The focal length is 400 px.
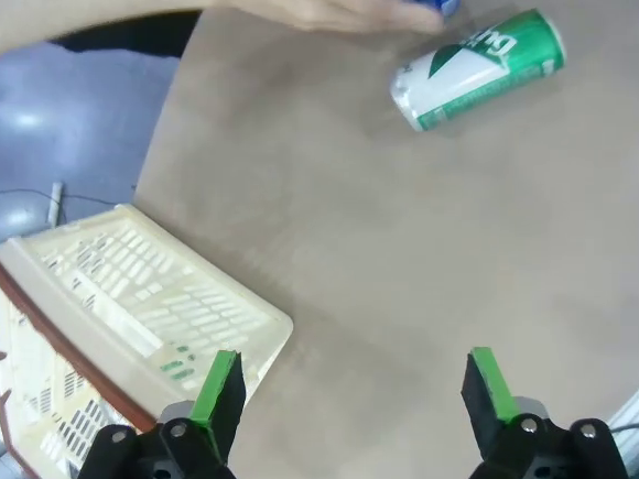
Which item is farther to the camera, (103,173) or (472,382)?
(103,173)

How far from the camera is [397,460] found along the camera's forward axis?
41.9 centimetres

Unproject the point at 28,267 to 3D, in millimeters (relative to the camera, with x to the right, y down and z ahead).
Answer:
(-243, 22, 271)

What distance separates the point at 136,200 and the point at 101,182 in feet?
4.532

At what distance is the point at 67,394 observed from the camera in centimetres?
51.0

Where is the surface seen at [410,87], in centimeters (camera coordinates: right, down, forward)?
(6.5, -10.9, 26.9)

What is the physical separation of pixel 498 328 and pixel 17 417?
0.606m

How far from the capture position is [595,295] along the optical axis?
303 millimetres

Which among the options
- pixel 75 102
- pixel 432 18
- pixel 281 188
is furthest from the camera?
pixel 75 102

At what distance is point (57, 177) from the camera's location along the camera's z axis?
166.6cm

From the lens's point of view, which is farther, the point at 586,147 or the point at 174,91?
the point at 174,91

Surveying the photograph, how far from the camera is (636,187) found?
0.268 meters

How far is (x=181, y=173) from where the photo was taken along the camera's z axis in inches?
15.90

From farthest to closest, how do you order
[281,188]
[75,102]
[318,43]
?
[75,102]
[281,188]
[318,43]

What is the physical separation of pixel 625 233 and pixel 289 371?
37.2 cm

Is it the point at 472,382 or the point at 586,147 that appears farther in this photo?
the point at 586,147

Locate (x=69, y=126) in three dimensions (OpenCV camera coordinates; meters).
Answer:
(-1.165, -0.534, 1.564)

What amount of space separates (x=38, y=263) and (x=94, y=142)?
153.4 centimetres

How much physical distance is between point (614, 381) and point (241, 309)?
0.394 metres

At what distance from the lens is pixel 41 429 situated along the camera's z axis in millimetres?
454

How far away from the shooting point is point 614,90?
0.254 m

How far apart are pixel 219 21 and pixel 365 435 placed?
47.2 centimetres

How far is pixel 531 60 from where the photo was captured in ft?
0.777
